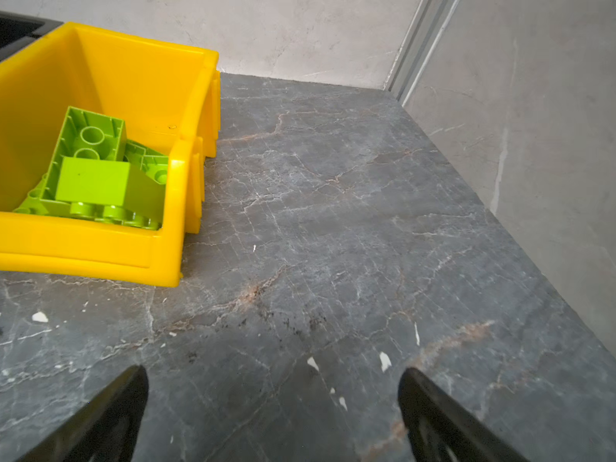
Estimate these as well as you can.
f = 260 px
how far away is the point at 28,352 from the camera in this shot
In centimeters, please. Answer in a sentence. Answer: The camera is 12 centimetres from the point at 28,352.
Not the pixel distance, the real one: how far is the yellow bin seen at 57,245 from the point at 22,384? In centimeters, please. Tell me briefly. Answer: Somewhere around 7 centimetres.
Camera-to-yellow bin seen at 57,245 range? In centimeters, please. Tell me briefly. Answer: Roughly 12 centimetres.
